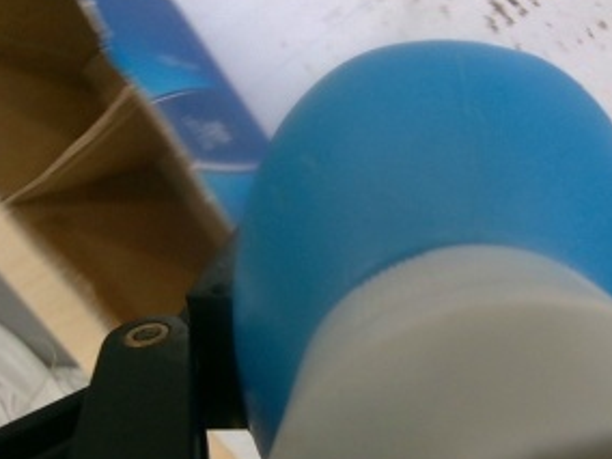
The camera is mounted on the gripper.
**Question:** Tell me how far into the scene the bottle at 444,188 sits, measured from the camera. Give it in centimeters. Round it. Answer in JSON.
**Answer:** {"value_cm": 8}

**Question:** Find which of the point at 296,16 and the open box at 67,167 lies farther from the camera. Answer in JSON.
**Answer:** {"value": "point at 296,16"}

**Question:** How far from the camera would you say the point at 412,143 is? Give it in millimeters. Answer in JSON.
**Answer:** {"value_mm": 80}

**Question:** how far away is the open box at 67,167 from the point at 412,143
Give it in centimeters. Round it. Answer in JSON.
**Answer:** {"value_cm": 23}

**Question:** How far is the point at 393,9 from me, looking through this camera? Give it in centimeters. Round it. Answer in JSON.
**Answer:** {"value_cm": 35}

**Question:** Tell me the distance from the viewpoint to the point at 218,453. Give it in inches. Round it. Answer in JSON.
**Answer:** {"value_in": 19}

